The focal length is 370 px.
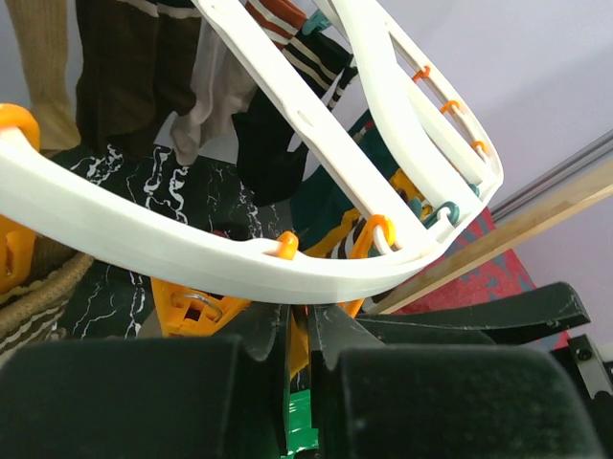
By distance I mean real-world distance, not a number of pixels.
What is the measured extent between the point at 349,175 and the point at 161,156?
0.59m

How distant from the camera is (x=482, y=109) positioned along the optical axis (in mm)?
674

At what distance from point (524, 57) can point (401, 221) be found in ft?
2.02

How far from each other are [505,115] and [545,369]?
77.8 centimetres

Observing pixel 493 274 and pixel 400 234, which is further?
pixel 493 274

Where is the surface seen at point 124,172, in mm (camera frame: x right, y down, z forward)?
(-298, -99, 605)

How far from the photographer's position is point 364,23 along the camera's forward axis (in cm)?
19.3

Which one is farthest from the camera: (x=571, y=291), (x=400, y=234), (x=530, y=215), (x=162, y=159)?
(x=162, y=159)

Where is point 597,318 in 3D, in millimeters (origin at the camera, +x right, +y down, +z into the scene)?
(582, 173, 743)

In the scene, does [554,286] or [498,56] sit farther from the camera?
[498,56]

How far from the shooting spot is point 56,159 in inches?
22.16

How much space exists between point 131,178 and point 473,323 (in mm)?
578

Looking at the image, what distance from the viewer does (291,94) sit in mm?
144

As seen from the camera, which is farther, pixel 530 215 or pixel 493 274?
pixel 493 274

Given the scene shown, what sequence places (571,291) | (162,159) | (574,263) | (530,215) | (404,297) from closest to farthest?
(571,291) → (530,215) → (404,297) → (162,159) → (574,263)

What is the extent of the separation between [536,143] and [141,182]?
0.77 meters

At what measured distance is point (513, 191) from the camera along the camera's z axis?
0.91 meters

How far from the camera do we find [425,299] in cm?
63.6

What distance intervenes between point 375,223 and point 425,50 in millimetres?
530

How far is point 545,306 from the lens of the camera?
173mm

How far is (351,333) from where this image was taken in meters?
0.09

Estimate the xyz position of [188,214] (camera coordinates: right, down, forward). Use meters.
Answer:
(-0.200, -0.031, 0.623)

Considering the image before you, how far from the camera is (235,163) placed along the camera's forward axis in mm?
728
